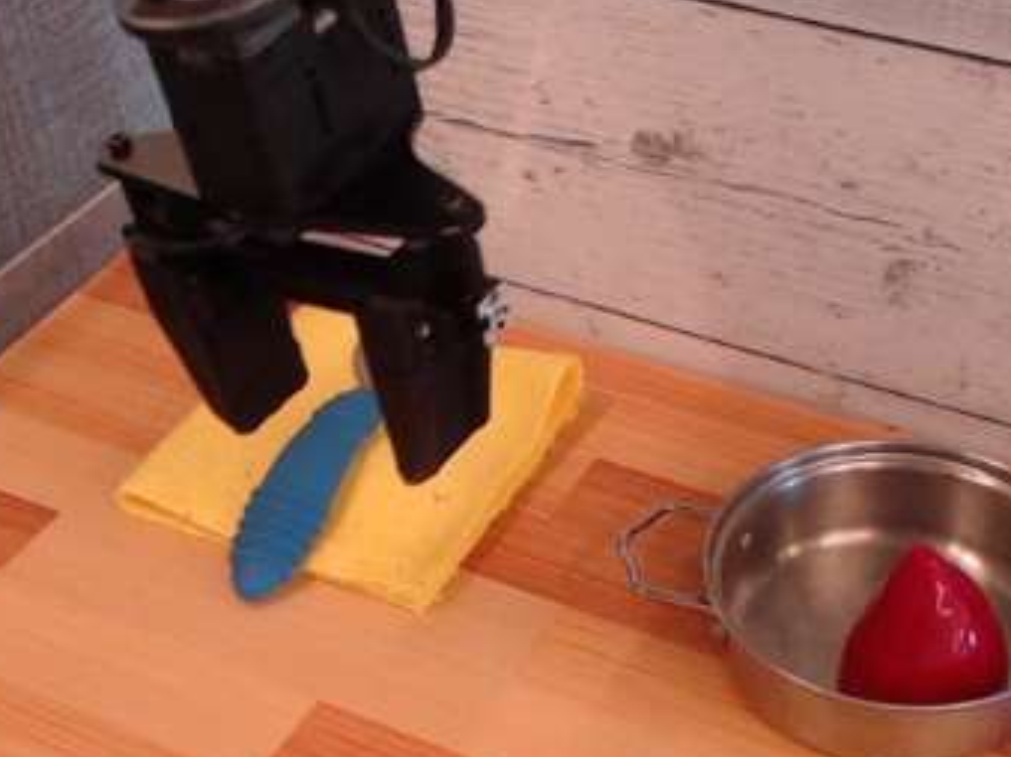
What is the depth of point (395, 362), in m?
0.376
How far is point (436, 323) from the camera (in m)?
0.373
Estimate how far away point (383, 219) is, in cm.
36.1
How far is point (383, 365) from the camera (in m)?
0.379
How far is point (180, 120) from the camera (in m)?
0.366
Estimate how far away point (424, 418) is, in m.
0.386
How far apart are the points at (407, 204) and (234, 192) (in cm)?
3.8
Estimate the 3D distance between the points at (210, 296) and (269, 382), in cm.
3.1
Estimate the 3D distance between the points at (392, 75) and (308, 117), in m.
0.027
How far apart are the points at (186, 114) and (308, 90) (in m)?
0.026
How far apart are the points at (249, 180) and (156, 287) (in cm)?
4.9
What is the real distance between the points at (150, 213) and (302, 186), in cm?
5.4
